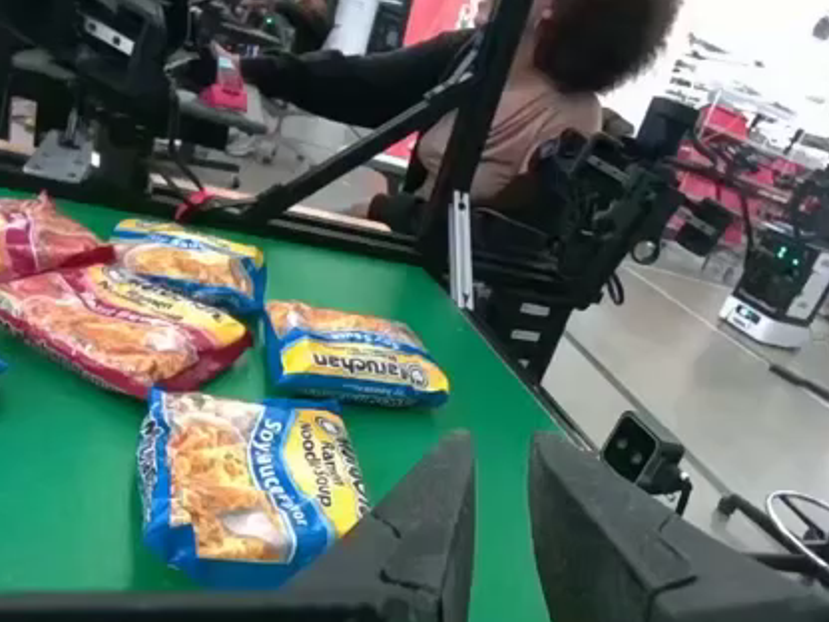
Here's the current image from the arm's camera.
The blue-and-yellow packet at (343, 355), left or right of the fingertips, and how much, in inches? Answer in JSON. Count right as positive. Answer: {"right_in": -3.3}
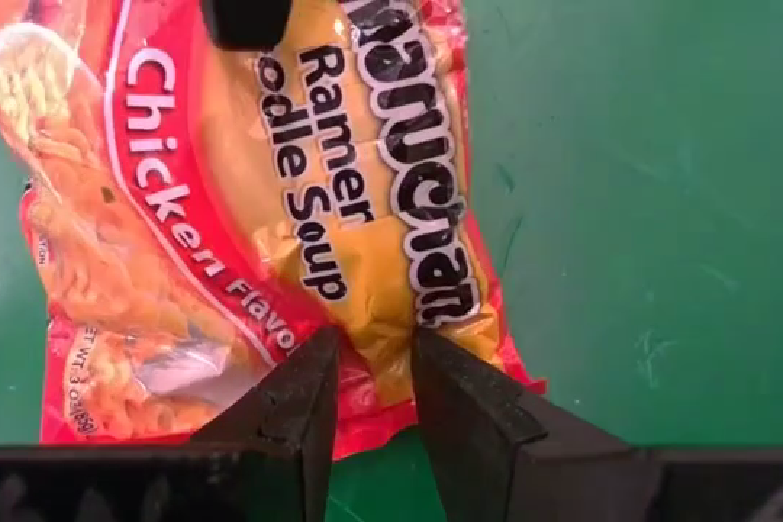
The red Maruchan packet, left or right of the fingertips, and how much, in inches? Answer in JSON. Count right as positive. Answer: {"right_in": -1.1}
